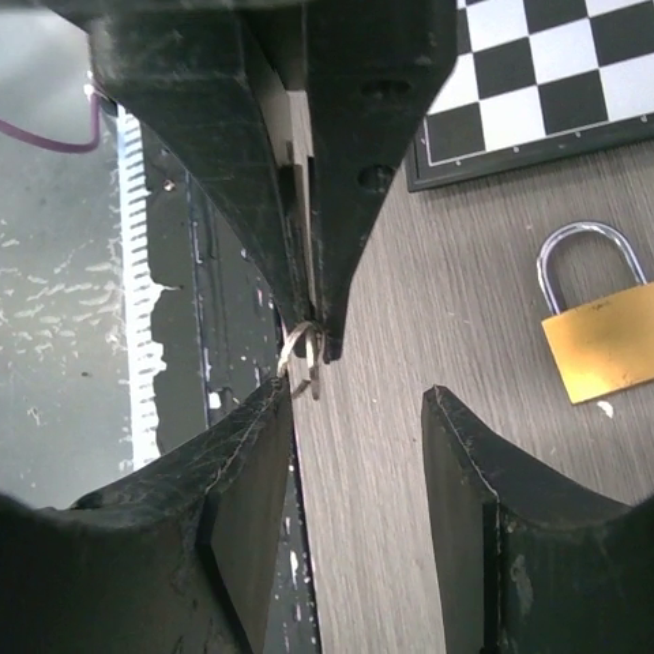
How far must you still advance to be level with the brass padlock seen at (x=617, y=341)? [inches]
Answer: 4.5
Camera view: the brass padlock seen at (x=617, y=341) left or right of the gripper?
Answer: right
